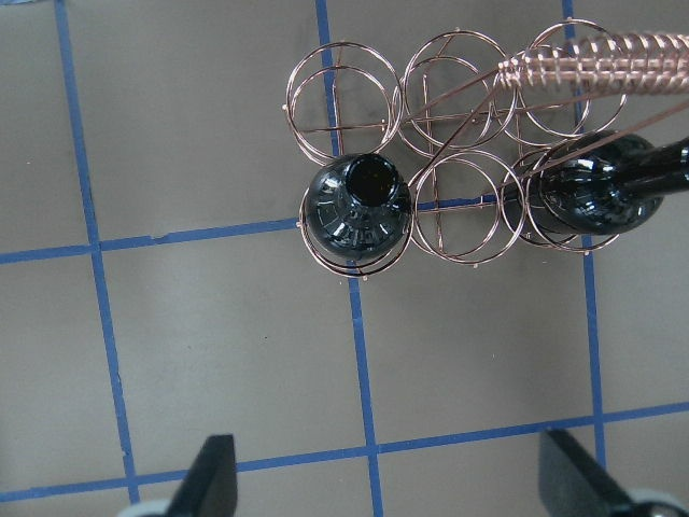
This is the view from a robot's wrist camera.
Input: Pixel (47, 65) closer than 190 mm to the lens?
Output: no
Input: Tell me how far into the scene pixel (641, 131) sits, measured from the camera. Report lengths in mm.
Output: 495 mm
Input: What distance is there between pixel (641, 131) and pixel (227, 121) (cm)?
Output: 40.8 cm
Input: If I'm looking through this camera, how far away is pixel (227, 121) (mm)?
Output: 475 mm
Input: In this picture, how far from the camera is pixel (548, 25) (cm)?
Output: 48.3 cm
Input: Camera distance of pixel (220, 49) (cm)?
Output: 46.9 cm
